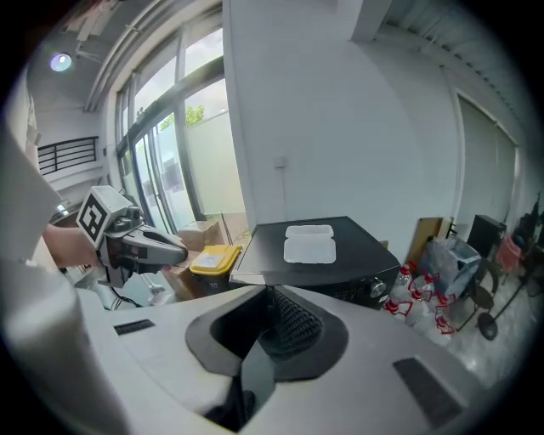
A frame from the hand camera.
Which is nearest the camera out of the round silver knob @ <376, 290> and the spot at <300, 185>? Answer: the round silver knob @ <376, 290>
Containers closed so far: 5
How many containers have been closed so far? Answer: 5 containers
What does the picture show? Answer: A wide-angle view past a gripper shows a white open container on a black surface, with tall windows, a yellow-lidded bin and various items around the room.
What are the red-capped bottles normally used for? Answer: Holding liquids
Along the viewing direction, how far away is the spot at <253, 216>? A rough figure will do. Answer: 1242 mm
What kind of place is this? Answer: An indoor room with white walls
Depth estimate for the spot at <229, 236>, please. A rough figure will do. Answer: 1655 mm
